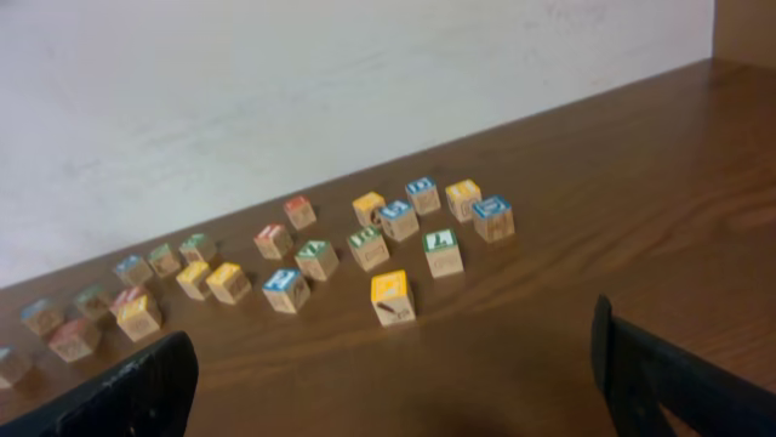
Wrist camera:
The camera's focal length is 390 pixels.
**Question:** To approach the yellow cube @ (464,194) from its side facing toward the gripper, should you come in from the right or left, in the camera's view?
**Answer:** left

**Question:** With the camera's leftward direction counted as positive, is the sideways correction the gripper needs to line up with the blue-lettered wooden cube @ (421,188) negative or positive?
**Answer:** negative

